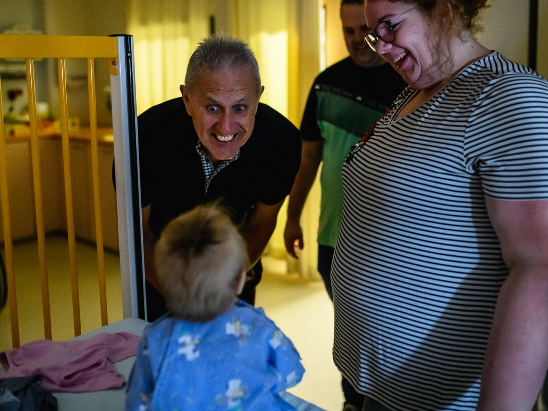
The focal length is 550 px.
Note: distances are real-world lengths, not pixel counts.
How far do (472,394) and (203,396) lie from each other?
0.48 metres

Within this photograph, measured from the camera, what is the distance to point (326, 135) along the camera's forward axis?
2.12 m

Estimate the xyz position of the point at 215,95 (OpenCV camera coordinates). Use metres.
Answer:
(-0.15, -0.28, 1.41)

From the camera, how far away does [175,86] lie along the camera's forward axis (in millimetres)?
4254

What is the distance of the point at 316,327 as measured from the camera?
305cm

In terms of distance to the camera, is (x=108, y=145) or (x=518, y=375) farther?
(x=108, y=145)

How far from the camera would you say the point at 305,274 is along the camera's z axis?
376cm

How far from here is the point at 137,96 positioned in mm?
4437

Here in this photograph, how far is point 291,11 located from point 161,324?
9.57 feet

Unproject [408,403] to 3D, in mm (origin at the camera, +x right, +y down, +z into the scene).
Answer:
(249, 366, 1015)

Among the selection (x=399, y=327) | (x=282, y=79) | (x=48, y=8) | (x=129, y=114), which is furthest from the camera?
(x=48, y=8)

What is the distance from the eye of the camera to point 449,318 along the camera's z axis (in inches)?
37.3

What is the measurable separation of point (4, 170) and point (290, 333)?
75.8 inches

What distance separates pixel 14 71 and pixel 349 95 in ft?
12.3

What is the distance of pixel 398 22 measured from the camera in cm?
100

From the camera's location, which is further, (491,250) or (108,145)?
(108,145)

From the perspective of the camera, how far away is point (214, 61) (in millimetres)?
1403

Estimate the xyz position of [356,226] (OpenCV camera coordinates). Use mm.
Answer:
(162, 42, 1080)

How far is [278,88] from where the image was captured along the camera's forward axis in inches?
150

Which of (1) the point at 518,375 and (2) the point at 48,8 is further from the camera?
(2) the point at 48,8

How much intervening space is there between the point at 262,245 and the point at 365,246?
0.71 meters

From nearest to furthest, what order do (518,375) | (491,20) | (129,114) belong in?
(518,375)
(129,114)
(491,20)

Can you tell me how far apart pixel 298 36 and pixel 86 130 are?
2236 millimetres
